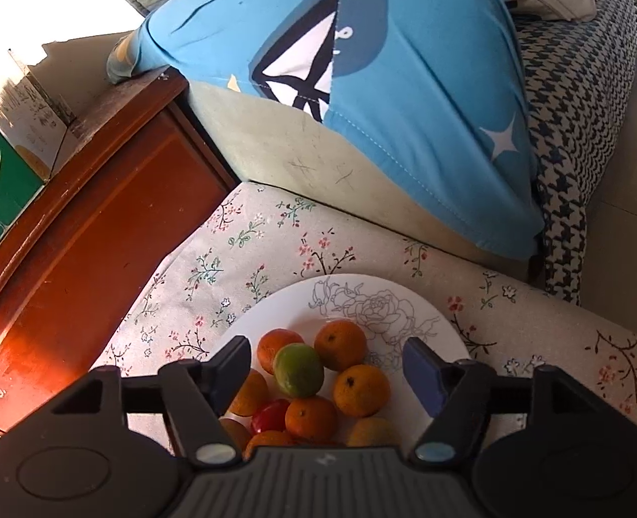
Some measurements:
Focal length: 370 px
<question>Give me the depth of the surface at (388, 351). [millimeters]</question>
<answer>Close to 221 mm.</answer>
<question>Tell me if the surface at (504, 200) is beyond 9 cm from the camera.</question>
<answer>Yes</answer>
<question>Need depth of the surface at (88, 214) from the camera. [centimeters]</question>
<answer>It's roughly 31.7 cm from the lens.</answer>
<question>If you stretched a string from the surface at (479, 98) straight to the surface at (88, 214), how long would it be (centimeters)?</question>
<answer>Roughly 34.6 cm in a straight line.</answer>
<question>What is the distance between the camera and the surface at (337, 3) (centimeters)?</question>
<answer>Maybe 13.6 cm.</answer>
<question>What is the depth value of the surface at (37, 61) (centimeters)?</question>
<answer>Looks like 46.5 cm.</answer>
